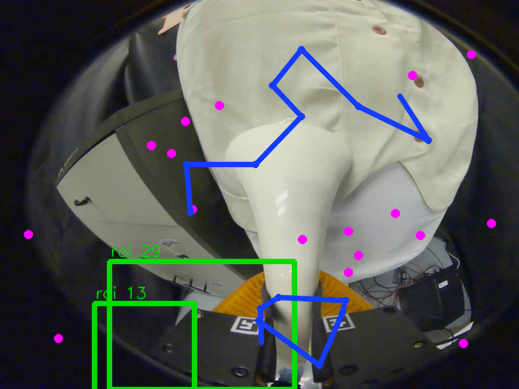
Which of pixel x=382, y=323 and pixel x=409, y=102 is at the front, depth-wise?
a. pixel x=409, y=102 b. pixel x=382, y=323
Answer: b
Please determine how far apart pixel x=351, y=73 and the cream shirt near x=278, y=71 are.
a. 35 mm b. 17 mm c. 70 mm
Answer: c
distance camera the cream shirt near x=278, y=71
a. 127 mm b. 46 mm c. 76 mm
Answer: a
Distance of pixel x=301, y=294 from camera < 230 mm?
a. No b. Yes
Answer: b
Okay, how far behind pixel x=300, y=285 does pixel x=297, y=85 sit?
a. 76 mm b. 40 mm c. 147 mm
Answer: b
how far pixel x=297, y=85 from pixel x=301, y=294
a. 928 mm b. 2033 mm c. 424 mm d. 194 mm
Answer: d
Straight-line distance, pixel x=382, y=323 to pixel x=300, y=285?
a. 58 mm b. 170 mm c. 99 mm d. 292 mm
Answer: a
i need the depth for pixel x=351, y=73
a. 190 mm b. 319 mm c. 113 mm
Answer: c
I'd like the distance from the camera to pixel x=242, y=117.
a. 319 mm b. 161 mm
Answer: b
